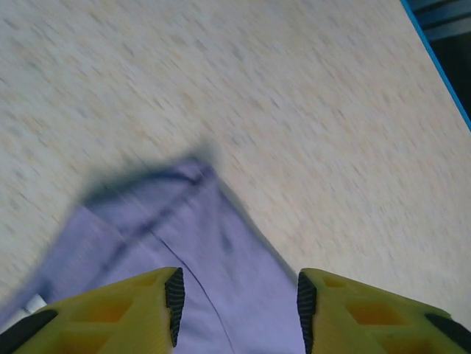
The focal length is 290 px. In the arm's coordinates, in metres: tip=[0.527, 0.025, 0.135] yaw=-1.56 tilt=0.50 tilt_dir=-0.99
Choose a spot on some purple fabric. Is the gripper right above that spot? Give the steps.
Purple fabric: at (174, 219)
Going straight down, the gripper lands at: (168, 192)
Error right in the picture ≈ 0.003 m
Error up in the picture ≈ -0.021 m
Picture right, in the arm's axes = (cos(yaw), sin(yaw)) = (cos(-1.56), sin(-1.56)) = (0.011, -1.000)
Picture up, in the arm's axes = (-sin(yaw), cos(yaw)) = (1.000, 0.011)
Move = error right * picture right + error up * picture up = 0.003 * (0.011, -1.000) + (-0.021) * (1.000, 0.011) = (-0.021, -0.003) m
Target = tip + move = (0.527, 0.025) + (-0.021, -0.003) = (0.506, 0.022) m
Length of the move = sqrt((-0.021)^2 + (-0.003)^2) = 0.021 m
Lined up (within 0.02 m)? 0.021 >= 0.02, so no
